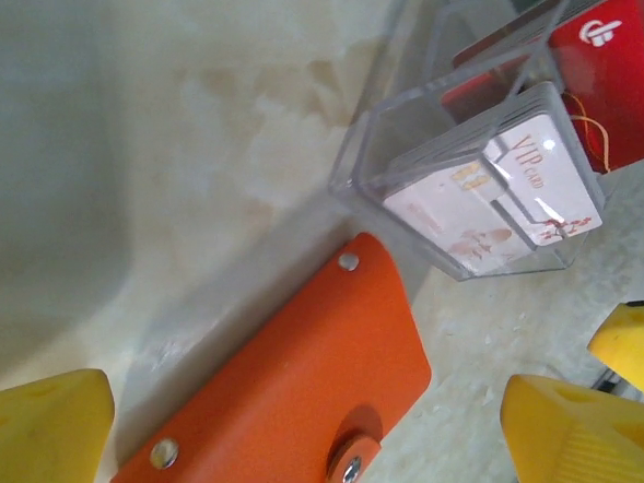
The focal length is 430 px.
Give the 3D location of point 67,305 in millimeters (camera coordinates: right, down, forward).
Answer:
(-57, 14, 93)

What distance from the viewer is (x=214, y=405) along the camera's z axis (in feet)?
0.371

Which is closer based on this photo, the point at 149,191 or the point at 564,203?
the point at 149,191

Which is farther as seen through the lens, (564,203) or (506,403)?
(564,203)

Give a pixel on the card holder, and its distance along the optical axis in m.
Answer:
(289,398), 0.124 m

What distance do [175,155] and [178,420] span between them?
0.224 feet

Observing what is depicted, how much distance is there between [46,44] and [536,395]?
0.386ft

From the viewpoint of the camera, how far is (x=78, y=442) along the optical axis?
80mm

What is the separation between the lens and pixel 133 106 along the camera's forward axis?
0.312ft

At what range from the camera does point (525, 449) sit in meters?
0.088

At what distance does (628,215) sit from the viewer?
434mm

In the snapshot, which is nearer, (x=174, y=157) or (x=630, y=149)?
(x=174, y=157)

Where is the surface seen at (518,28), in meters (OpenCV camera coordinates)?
(0.059, -0.063, 0.129)

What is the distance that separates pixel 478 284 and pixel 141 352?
0.590 ft

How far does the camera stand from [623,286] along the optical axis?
477mm

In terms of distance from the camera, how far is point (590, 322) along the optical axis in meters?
0.409

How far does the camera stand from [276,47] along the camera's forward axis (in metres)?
0.118

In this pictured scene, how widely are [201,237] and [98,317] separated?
0.104 ft

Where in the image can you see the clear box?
[486, 179]
